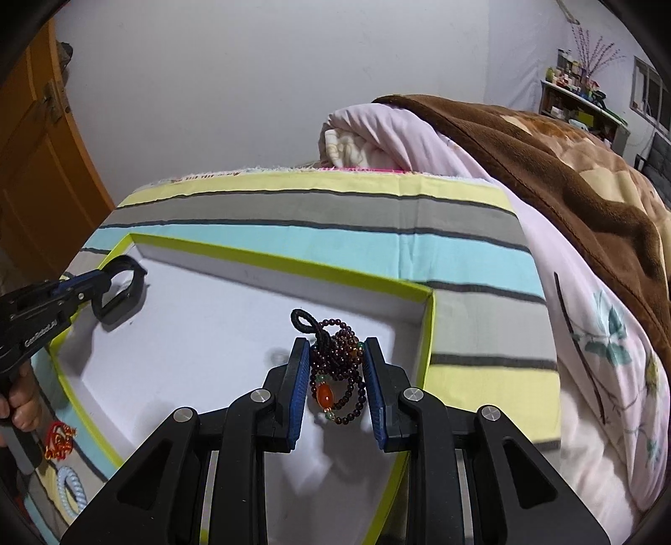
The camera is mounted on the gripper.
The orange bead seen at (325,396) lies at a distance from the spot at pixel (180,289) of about 14.7 cm.
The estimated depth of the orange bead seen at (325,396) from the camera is 11.3 cm.
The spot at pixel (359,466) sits 10.1 cm from the camera.
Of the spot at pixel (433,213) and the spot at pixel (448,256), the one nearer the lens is the spot at pixel (448,256).
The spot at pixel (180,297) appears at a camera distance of 17.9 cm.
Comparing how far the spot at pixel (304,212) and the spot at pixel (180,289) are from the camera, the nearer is the spot at pixel (180,289).
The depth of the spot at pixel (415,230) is 19.6 cm.
